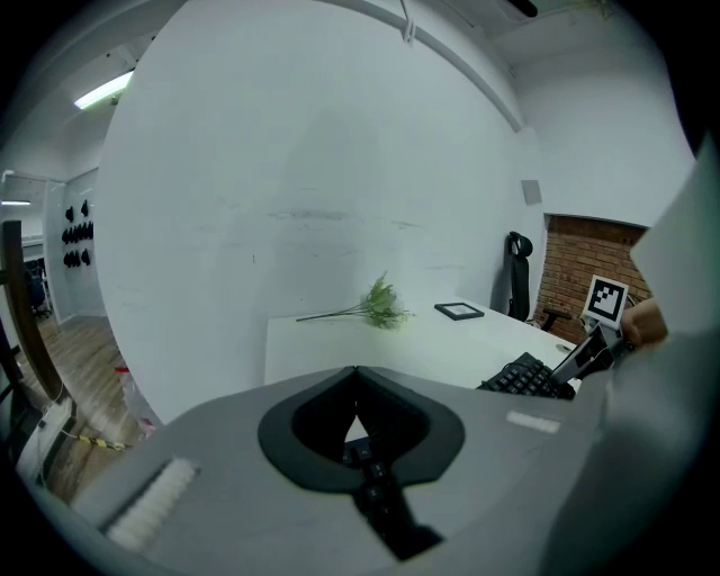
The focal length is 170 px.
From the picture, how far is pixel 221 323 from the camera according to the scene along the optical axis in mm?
389

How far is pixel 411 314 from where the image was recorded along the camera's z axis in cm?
53.8

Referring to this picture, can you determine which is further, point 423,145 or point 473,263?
point 473,263

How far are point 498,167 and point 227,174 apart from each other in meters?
1.376

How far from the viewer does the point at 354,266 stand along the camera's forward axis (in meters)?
0.516

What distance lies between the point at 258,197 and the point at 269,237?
10.8cm

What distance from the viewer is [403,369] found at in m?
0.303

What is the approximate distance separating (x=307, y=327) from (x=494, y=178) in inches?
49.13

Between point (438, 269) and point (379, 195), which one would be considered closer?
point (379, 195)

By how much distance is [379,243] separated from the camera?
533 millimetres

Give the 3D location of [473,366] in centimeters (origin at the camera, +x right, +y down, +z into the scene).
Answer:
(24.7, 17.3, 30.3)

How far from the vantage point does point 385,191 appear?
49.7cm

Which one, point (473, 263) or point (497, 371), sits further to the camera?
point (473, 263)

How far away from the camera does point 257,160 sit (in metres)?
0.333

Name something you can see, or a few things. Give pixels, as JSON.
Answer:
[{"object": "keyboard", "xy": [528, 377]}]

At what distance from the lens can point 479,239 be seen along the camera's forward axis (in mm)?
774

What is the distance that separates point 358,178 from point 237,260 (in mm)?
405

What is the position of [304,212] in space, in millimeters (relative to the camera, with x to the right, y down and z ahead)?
(-141, -196, 419)
